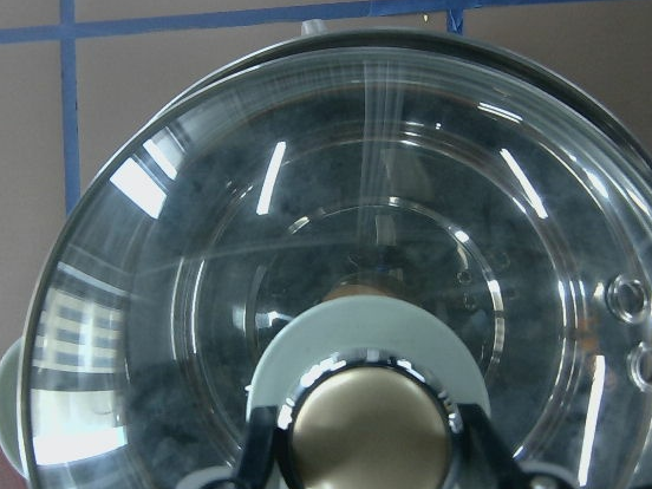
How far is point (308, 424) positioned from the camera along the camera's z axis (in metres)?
0.14

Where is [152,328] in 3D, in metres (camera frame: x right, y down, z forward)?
(-0.073, 0.036, 0.231)

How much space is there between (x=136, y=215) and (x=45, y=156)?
17.6cm

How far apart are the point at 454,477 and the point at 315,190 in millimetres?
140

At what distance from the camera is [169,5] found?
0.34 meters

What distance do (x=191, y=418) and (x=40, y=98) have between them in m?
0.23

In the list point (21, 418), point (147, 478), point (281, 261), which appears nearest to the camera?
point (21, 418)

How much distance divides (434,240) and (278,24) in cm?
17.1

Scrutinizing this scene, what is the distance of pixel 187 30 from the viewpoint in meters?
0.34

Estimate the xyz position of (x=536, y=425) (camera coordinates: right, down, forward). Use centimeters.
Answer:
(9.7, 8.4, 25.4)

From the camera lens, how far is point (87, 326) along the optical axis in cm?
21.1

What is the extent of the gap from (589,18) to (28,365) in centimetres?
33.2

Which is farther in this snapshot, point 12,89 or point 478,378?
point 12,89

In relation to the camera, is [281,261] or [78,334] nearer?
[78,334]

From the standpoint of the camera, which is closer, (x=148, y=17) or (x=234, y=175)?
(x=234, y=175)

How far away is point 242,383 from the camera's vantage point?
26.6 cm

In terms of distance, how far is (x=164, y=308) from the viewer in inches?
9.20

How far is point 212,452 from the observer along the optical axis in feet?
0.80

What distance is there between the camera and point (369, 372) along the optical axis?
0.462 ft

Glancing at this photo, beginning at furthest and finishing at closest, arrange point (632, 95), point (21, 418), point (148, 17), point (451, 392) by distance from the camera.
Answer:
point (148, 17)
point (632, 95)
point (21, 418)
point (451, 392)

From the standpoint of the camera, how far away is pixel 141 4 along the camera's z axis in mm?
338

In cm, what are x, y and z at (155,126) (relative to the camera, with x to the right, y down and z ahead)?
(-6.2, -4.3, 19.7)

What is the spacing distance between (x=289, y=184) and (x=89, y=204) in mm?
83
